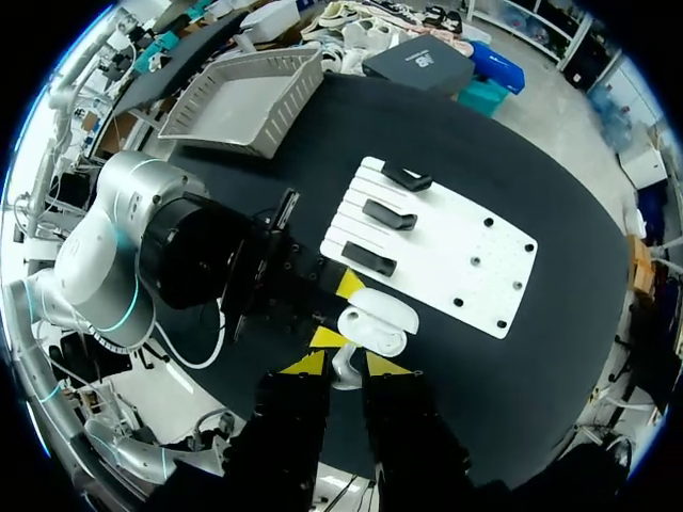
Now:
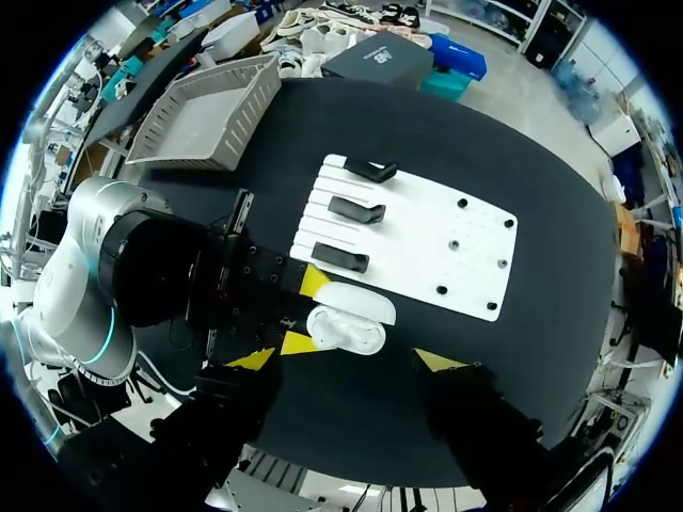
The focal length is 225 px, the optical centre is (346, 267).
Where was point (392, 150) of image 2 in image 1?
[427, 160]
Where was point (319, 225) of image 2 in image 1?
[352, 224]
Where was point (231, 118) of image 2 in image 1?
[273, 108]
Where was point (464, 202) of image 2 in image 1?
[490, 221]
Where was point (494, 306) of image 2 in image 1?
[504, 325]
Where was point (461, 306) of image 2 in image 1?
[474, 320]
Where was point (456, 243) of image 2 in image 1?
[477, 260]
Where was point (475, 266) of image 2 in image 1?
[492, 283]
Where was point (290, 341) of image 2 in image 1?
[320, 336]
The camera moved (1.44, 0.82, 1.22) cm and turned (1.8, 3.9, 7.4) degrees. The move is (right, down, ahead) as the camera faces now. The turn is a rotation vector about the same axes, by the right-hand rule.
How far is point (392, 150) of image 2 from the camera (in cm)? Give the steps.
Match in image 1: (427, 160)
Lens distortion: too large to triangulate
Estimated depth ≈ 29.3 cm
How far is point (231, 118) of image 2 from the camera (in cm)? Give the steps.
Match in image 1: (273, 108)
Lens distortion: too large to triangulate
Estimated depth ≈ 24.4 cm
